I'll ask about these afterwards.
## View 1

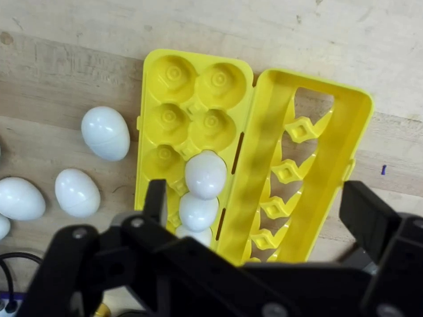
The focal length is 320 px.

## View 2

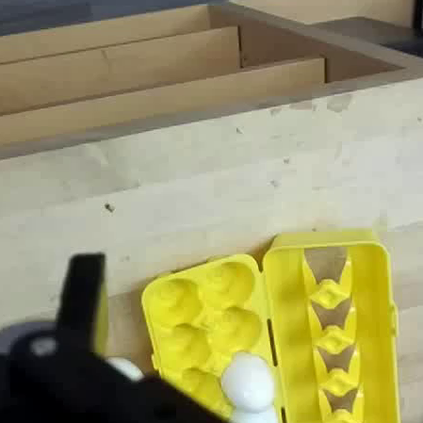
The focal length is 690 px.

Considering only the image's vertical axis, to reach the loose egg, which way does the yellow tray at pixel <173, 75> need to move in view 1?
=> Down.
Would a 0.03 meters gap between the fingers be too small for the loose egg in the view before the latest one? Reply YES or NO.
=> YES.
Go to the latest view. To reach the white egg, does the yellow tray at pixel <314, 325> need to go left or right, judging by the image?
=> Left.
